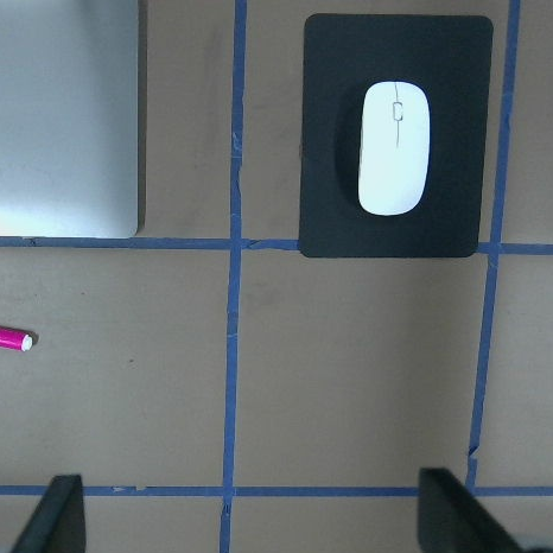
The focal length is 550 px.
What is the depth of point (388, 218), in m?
0.500
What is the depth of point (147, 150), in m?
0.484
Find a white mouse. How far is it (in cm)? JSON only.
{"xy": [395, 139], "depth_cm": 46.5}
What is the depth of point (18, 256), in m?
0.496
